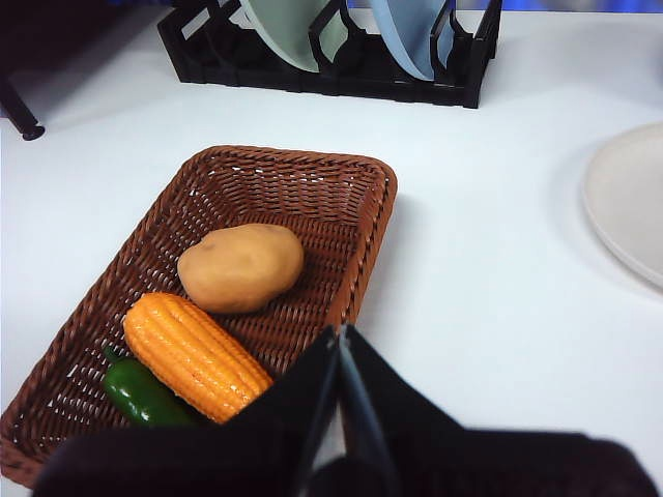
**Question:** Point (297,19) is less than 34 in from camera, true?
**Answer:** Yes

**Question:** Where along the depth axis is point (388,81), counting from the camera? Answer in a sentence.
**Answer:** The distance between the lens and point (388,81) is 21.8 in.

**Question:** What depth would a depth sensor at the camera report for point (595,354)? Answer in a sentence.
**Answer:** In this image, the depth of point (595,354) is roughly 12.9 in.

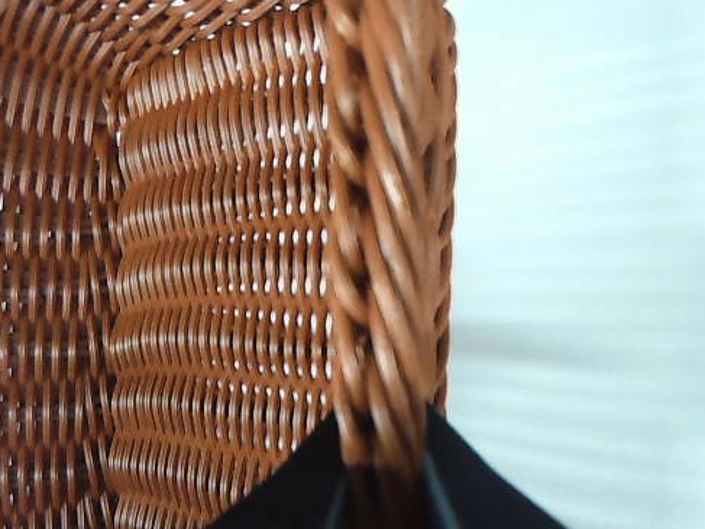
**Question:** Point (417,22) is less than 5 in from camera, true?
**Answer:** Yes

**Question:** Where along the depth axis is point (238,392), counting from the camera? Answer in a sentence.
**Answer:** The distance between the lens and point (238,392) is 8.6 in.

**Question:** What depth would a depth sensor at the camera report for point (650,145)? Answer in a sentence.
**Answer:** In this image, the depth of point (650,145) is roughly 10.4 in.

